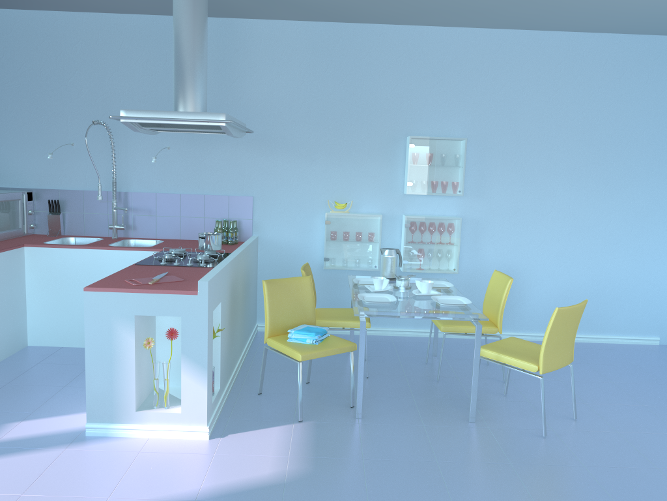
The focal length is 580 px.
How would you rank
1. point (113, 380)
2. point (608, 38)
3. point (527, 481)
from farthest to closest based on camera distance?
point (608, 38) > point (113, 380) > point (527, 481)

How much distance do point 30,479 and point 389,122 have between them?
11.2 ft

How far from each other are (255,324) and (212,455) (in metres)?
2.04

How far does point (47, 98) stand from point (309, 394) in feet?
10.4

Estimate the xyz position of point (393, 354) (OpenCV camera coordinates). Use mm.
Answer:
(449, 783, 4352)

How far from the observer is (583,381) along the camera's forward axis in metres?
3.91

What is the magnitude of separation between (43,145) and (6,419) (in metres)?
2.44

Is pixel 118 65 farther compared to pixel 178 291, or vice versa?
pixel 118 65

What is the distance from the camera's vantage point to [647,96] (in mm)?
4606

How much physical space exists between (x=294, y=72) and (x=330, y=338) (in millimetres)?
2268

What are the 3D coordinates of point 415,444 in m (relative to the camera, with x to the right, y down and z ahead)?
(0.42, 0.98, 2.92)

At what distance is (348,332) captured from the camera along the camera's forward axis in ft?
15.9

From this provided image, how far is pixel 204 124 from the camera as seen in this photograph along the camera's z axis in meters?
3.24

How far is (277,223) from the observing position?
15.5 ft

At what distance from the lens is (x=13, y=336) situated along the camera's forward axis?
159 inches

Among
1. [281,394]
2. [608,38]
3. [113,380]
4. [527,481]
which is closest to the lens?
[527,481]

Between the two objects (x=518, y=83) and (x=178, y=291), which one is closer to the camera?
(x=178, y=291)

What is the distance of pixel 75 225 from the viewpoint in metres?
4.71

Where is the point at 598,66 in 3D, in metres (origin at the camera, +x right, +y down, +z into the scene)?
(2.10, -1.46, 4.57)

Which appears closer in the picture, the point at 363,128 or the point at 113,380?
the point at 113,380

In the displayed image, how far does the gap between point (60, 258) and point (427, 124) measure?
2.95 meters

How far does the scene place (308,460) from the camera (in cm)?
271

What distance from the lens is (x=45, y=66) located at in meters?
4.55
